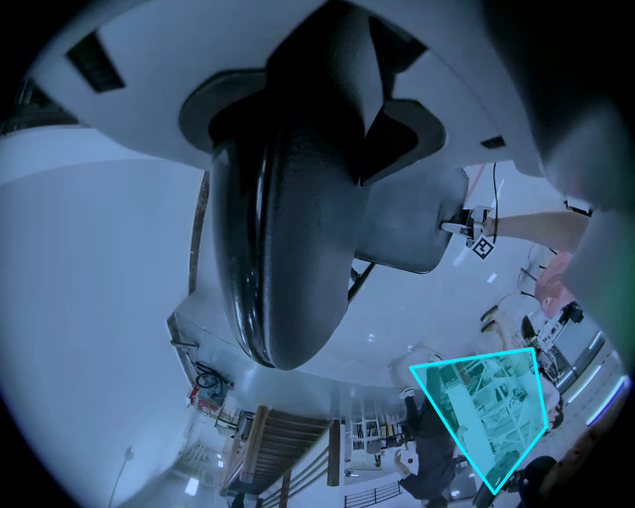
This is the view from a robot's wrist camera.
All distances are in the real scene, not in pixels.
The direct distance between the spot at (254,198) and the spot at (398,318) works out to 1.383 m.
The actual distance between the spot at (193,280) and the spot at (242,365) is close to 0.846 m.
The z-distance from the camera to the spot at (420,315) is 1.085 m.
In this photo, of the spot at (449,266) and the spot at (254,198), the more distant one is the spot at (449,266).
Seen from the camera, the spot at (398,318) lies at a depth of 1.105 m.
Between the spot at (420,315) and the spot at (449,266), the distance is 0.483 m.
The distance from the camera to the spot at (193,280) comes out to 1.020 m.
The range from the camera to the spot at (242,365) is 1.075 m.
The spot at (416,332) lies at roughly 1.181 m from the camera.
